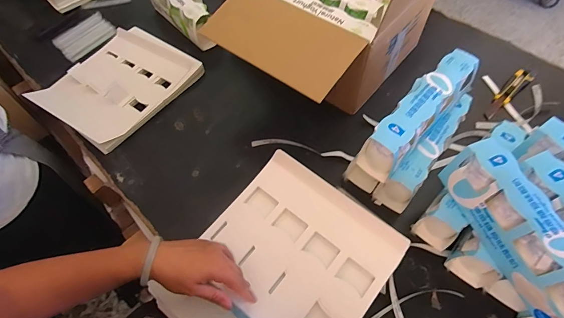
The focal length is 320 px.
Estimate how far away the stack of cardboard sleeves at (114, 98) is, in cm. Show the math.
Endpoints: (24, 95), (204, 70)
Real size ≈ 46.2 cm
Apparent size = √((204 − 24)² + (95 − 70)²) = 182 px
Distance = focal length × real size / apparent size = 320 × 46.2 / 182 = 81.2 cm
